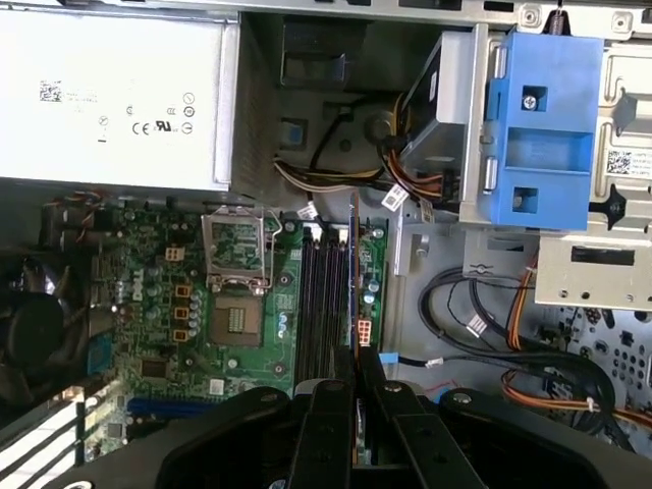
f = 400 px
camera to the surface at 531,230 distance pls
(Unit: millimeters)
185
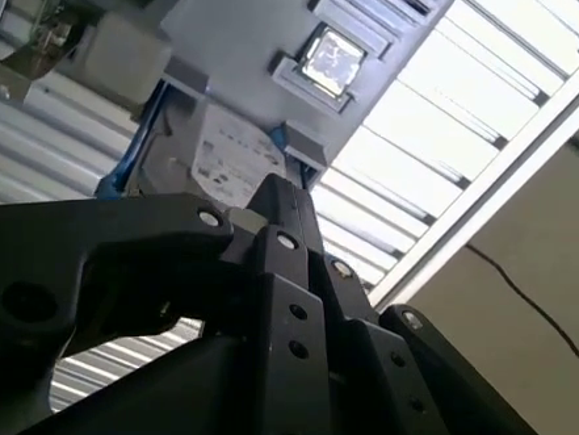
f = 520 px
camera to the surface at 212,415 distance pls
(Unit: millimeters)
71
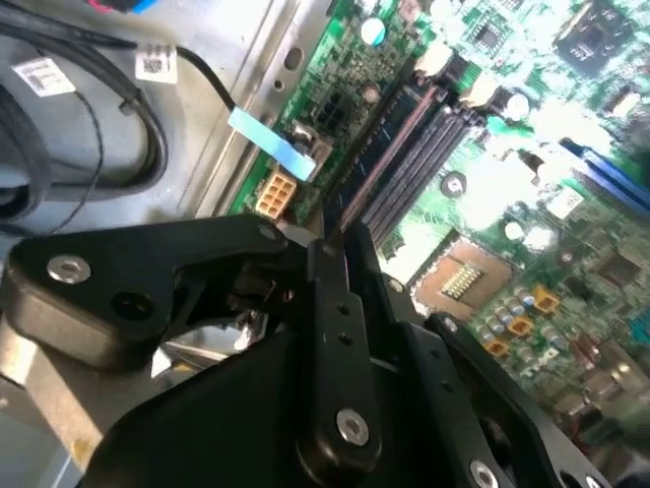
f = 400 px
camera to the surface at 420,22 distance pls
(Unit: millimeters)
145
